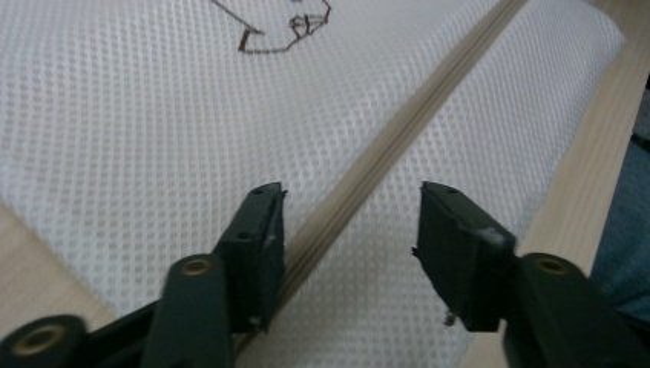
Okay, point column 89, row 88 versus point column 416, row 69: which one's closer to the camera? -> point column 89, row 88
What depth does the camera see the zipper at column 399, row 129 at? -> approximately 6.1 in
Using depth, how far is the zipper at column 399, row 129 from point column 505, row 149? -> approximately 2.2 in
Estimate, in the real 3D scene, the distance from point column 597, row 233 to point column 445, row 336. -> approximately 4.2 in
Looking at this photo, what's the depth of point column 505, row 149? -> approximately 6.5 in
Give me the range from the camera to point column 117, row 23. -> approximately 6.2 in
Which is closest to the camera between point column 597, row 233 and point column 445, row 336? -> point column 445, row 336
